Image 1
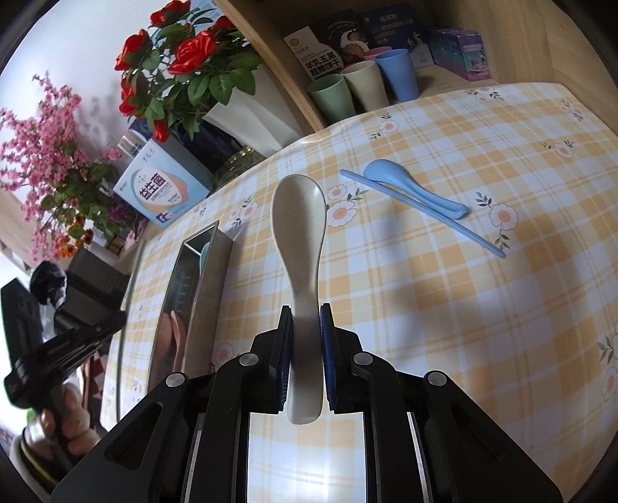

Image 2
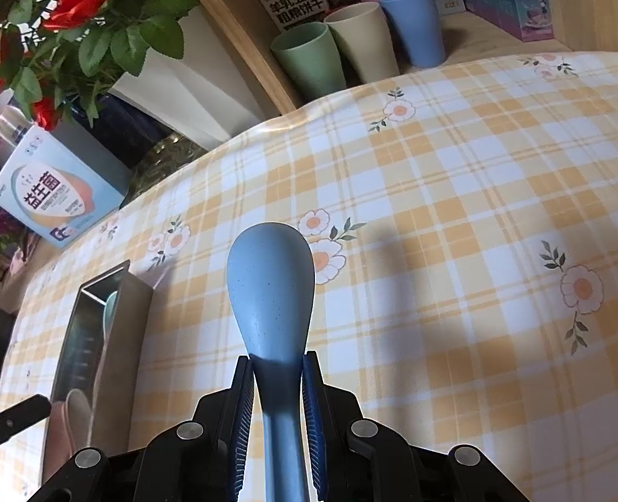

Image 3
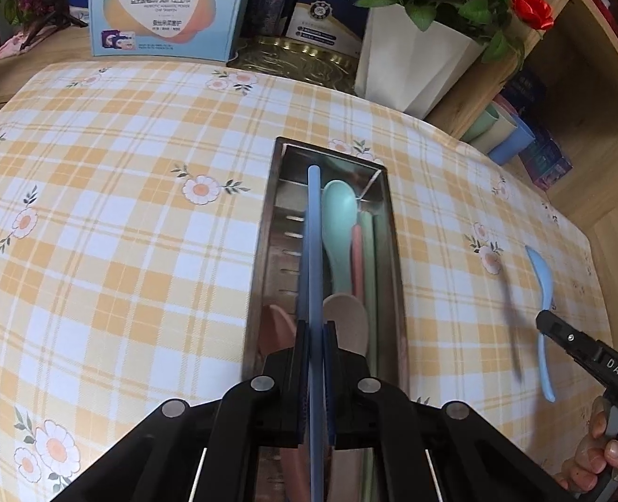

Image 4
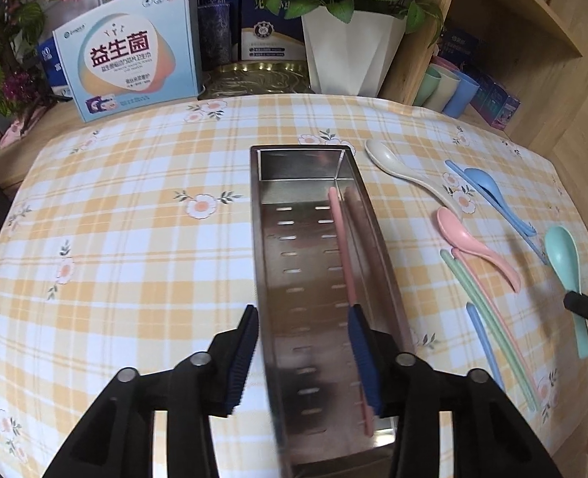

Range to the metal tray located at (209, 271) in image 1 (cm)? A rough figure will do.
29
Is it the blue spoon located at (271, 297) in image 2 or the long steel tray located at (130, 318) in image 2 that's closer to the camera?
blue spoon
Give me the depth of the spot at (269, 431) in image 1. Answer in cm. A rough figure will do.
17
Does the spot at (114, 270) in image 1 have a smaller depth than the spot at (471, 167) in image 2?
No.
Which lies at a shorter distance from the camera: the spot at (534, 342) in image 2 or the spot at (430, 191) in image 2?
spot at (534, 342) in image 2
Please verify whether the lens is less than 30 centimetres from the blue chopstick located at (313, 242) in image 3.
Yes.
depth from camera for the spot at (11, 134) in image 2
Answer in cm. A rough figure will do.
48
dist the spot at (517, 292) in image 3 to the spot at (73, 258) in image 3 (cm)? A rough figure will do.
45
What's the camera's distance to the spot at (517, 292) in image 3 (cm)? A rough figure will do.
28
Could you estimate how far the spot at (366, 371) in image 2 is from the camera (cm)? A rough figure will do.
18
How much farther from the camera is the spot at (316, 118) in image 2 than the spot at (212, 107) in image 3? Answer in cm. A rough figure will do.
6
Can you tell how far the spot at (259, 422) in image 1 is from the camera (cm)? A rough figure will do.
18
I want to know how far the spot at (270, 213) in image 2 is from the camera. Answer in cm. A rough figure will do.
29
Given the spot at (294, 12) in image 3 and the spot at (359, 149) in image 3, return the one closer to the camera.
spot at (359, 149) in image 3
